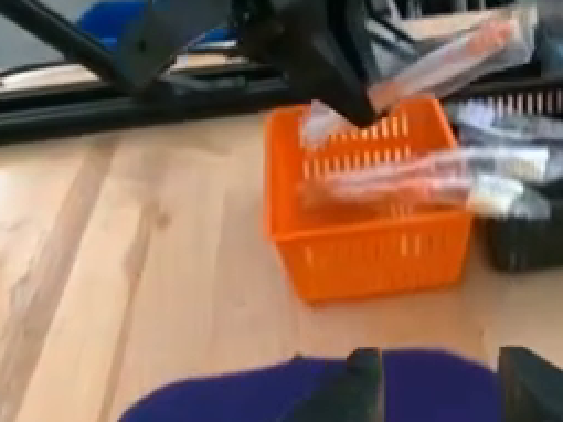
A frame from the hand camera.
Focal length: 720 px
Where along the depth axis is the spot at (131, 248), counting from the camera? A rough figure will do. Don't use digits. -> Forty-seven centimetres
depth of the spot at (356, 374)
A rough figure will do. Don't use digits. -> Nine centimetres
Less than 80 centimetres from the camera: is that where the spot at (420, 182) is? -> Yes
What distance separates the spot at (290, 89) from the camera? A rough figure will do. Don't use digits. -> Sixty-one centimetres
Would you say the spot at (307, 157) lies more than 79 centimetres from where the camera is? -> No
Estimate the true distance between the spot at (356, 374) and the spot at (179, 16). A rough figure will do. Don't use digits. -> Twenty-three centimetres
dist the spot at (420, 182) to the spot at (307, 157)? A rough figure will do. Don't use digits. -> Twelve centimetres
